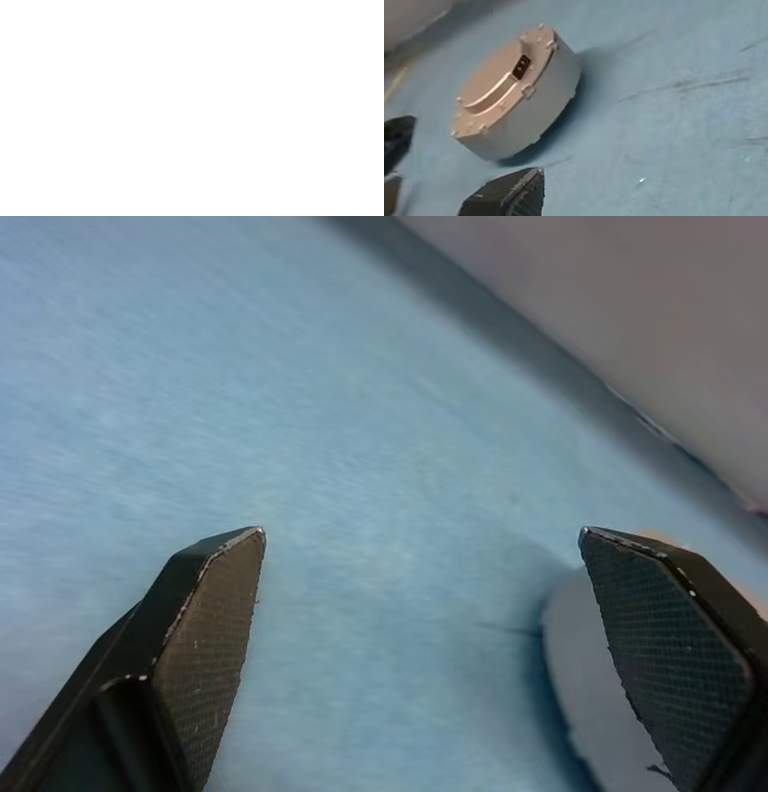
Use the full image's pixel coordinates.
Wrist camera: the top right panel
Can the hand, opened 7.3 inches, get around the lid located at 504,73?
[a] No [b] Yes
b
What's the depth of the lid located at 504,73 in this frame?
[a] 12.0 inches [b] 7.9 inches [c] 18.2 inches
a
